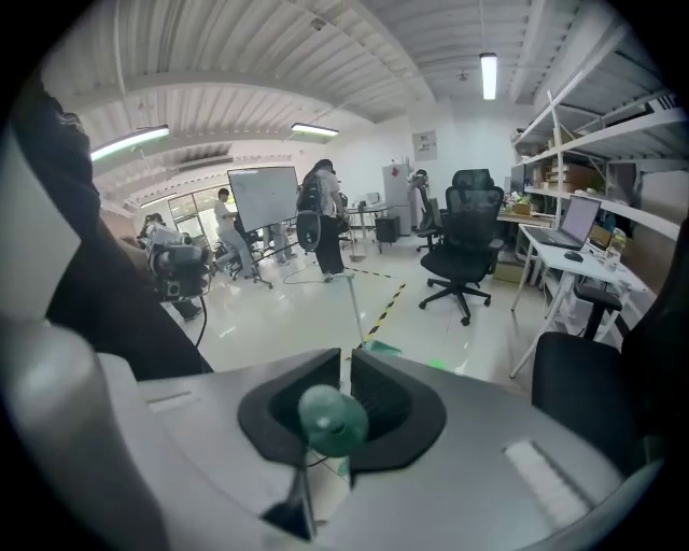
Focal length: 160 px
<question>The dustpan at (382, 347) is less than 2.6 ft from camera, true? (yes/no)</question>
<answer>no</answer>
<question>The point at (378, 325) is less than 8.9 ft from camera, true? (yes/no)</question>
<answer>yes</answer>
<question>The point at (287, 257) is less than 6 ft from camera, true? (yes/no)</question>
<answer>no</answer>
